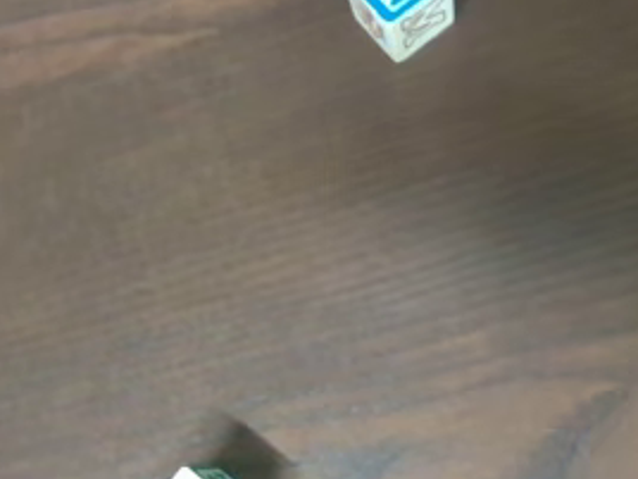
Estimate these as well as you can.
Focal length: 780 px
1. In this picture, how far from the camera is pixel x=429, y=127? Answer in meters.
About 0.29 meters.
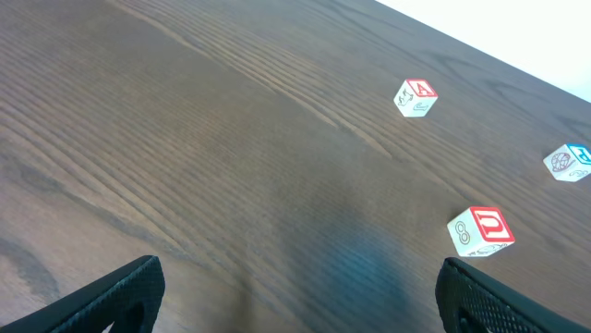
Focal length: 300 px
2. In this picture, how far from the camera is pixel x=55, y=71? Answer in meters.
About 0.26 meters.
